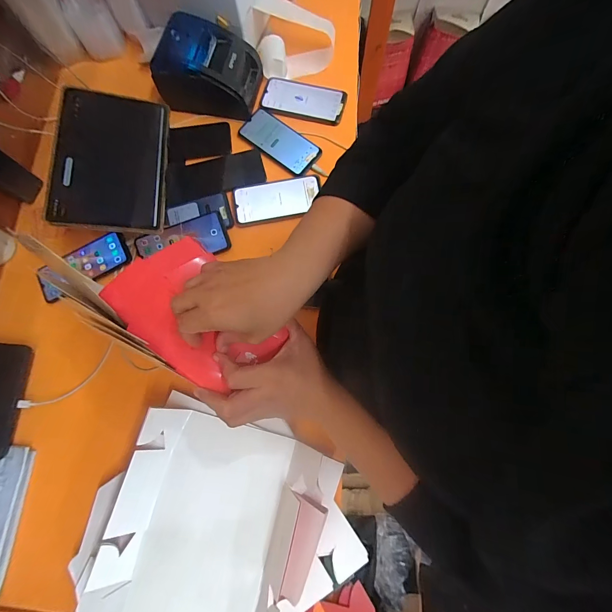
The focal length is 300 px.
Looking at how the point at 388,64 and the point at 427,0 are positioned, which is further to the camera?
the point at 388,64

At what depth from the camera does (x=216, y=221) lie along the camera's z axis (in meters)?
0.543

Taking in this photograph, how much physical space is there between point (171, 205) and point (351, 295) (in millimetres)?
403

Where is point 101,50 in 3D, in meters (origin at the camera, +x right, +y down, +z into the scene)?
(-0.452, -0.565, 0.658)

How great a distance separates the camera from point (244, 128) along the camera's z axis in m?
0.594

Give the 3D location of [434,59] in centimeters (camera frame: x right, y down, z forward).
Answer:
(48.5, -93.2, 112.7)

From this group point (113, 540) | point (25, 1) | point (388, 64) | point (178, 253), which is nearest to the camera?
point (178, 253)

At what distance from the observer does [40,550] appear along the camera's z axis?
0.448m

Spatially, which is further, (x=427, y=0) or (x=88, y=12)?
(x=427, y=0)

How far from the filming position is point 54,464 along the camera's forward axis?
1.582ft

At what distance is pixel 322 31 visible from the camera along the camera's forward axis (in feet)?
1.939

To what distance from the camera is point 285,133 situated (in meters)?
0.595

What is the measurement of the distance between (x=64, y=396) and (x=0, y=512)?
173 mm

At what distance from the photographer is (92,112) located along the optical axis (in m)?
0.495

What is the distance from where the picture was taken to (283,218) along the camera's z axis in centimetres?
55.8

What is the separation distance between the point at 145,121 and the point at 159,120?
24 millimetres

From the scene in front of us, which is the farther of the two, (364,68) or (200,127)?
(364,68)

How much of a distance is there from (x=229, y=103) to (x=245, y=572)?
0.793 metres

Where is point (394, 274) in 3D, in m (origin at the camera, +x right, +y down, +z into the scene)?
(0.130, -0.046, 0.437)

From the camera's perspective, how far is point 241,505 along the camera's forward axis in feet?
1.447

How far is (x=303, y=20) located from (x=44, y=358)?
2.598 feet

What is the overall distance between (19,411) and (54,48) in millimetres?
703

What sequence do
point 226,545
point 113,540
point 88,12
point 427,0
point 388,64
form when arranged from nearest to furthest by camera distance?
point 113,540 < point 226,545 < point 88,12 < point 427,0 < point 388,64
